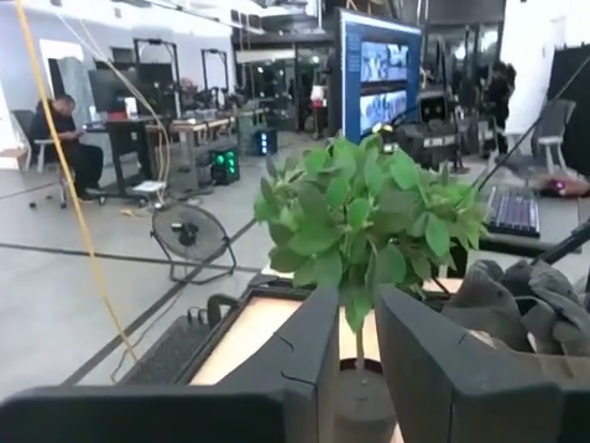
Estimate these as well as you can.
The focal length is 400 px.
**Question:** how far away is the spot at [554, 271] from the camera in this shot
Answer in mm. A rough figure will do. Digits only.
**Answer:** 621

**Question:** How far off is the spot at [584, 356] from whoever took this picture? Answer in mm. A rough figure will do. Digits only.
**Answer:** 562

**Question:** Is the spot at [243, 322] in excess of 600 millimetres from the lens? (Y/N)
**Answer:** Y

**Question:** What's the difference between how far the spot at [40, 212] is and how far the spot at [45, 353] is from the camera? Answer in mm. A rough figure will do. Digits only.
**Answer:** 2208

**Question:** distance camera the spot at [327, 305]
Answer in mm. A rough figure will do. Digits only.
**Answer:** 90

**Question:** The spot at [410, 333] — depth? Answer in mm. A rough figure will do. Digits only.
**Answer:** 73

